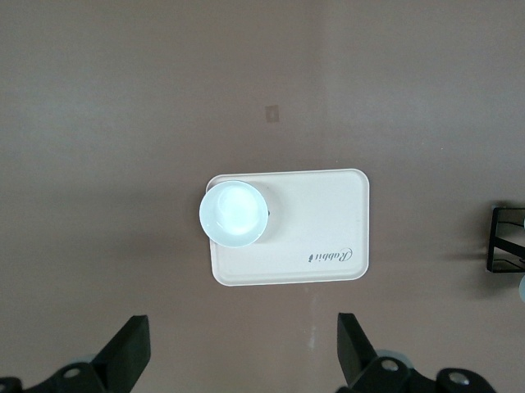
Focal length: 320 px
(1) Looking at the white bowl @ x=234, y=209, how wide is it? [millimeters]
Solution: 120 millimeters
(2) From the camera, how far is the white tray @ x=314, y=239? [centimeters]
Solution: 61.9 centimeters
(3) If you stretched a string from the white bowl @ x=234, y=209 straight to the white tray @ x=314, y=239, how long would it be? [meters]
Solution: 0.167 meters
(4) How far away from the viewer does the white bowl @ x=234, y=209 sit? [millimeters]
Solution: 589 millimeters
